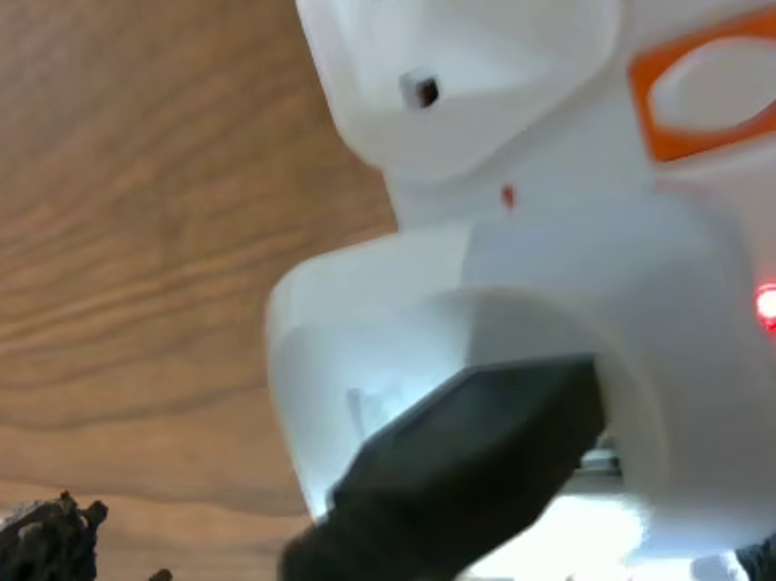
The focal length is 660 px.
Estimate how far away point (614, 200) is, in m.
0.077
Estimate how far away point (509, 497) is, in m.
0.052
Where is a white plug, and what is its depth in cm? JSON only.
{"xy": [463, 29], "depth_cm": 9.5}
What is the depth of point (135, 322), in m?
0.196
